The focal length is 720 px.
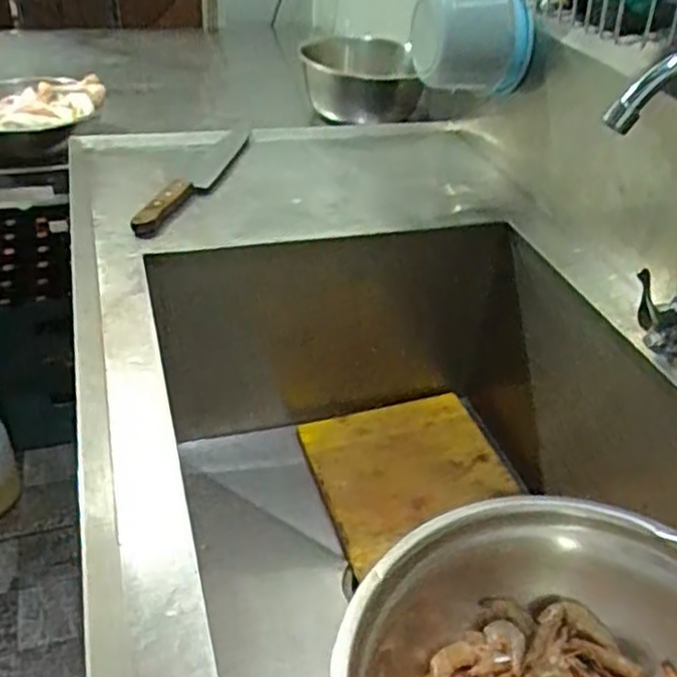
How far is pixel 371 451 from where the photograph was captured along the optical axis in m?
0.995

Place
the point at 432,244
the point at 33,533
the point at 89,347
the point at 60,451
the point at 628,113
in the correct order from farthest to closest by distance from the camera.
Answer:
the point at 60,451 > the point at 33,533 > the point at 432,244 > the point at 89,347 > the point at 628,113

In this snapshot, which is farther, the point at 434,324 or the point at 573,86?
the point at 434,324

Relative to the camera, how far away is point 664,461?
845mm

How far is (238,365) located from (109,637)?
56.3cm

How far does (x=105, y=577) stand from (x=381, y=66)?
4.071ft

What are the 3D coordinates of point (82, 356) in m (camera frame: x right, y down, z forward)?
(-0.232, 0.016, 0.651)

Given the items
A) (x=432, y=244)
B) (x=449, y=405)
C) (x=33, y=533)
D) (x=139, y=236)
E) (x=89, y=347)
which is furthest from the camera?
(x=33, y=533)

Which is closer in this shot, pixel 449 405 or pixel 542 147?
pixel 542 147

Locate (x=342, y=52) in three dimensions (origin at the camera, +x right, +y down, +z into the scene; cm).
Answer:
(0.8, -57.1, 143.7)

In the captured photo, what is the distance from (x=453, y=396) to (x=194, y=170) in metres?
0.522

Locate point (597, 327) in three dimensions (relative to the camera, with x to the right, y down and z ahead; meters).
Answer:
(0.305, -0.012, 0.846)

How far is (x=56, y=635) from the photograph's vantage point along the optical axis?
1386 millimetres

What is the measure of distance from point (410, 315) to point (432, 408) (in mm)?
159

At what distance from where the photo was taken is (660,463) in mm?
849

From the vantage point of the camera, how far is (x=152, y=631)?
0.447 metres

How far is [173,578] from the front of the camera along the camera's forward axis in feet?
1.553

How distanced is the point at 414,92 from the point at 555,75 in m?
0.484

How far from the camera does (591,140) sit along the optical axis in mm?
853

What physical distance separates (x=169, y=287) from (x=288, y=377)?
23.3 centimetres

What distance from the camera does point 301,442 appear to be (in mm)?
1009

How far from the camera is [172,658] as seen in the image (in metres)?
0.435

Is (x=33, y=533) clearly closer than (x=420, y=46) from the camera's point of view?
No
